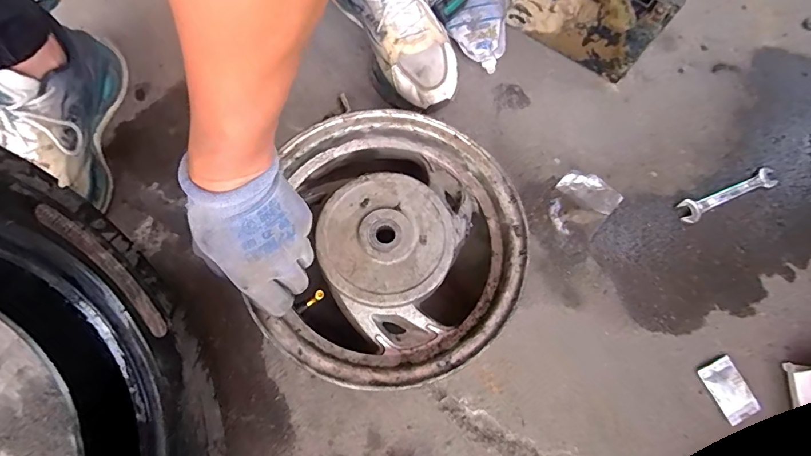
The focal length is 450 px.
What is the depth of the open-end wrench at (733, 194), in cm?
52.1
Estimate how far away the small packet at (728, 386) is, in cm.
45.5
